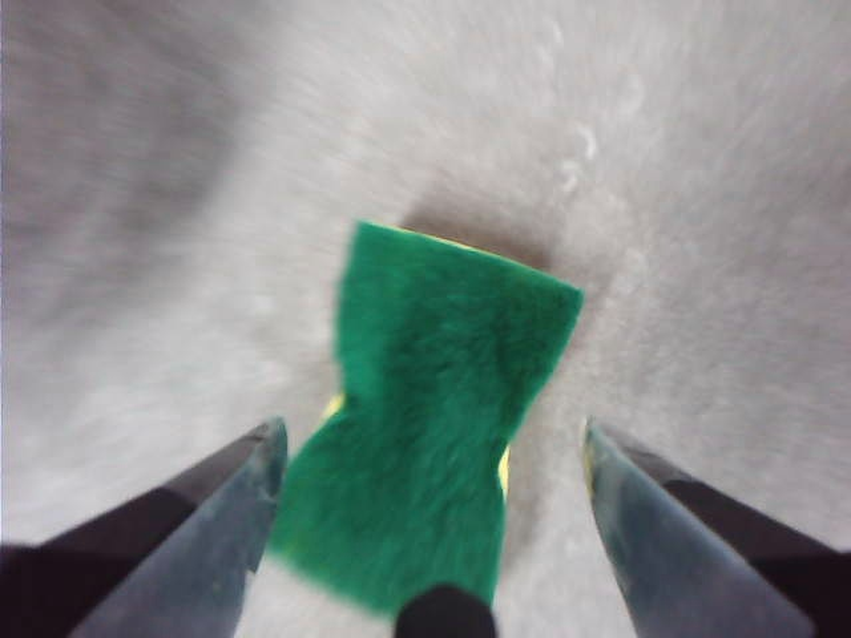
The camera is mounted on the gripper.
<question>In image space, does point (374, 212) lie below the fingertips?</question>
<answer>No.</answer>
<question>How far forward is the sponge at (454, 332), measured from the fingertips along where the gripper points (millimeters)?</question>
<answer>40 mm.</answer>
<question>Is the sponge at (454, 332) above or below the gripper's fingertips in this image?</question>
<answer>Above.</answer>
